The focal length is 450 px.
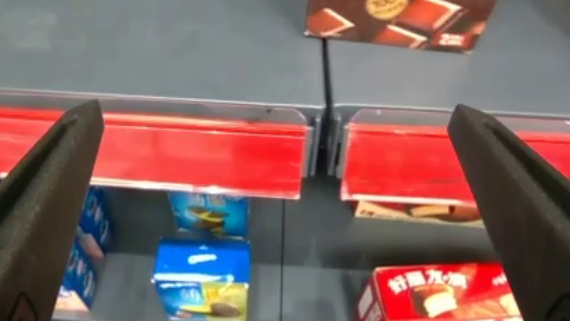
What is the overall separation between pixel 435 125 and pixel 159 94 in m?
0.138

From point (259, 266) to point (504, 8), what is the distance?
15.69 inches

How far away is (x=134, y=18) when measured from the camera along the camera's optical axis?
0.254 m

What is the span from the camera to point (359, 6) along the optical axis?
23.3cm

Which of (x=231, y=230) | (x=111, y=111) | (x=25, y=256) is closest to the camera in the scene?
(x=25, y=256)

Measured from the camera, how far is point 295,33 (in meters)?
0.252

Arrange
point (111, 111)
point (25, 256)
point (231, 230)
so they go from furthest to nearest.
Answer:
point (231, 230)
point (111, 111)
point (25, 256)

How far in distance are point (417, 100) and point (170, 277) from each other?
1.092 feet

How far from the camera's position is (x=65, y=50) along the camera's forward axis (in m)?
0.236

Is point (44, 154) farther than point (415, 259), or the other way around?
point (415, 259)

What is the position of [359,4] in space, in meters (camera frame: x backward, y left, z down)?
(-0.233, -0.038, -0.081)

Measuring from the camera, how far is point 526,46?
0.252 m

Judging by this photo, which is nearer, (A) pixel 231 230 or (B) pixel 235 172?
(B) pixel 235 172

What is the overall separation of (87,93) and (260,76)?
89 millimetres

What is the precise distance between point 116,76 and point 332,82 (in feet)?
0.368

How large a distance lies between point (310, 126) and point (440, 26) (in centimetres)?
8.6

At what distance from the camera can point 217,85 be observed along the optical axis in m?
0.229

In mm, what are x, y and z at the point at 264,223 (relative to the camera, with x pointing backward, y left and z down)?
(-590, 27, 80)

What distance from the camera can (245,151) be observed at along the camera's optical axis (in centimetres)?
23.2

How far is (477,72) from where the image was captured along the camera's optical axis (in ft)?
0.789

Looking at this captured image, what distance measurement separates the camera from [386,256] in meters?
0.573

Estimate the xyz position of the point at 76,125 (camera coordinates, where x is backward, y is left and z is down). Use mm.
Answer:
(-104, 50, -8)

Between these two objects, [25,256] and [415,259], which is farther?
[415,259]
